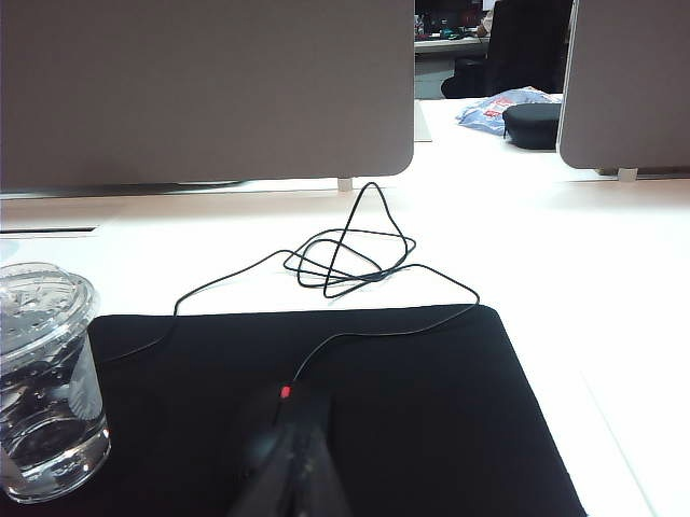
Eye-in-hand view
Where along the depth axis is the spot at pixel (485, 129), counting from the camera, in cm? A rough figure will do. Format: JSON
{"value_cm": 103}
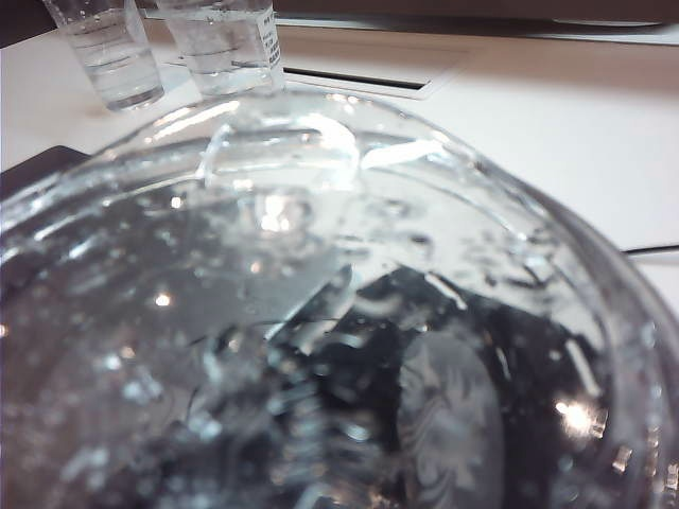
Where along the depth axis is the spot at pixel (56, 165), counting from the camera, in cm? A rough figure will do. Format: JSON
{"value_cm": 38}
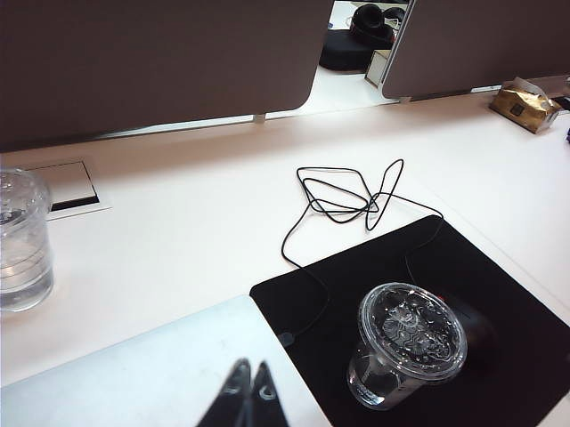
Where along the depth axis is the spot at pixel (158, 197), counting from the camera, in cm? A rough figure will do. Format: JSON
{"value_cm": 57}
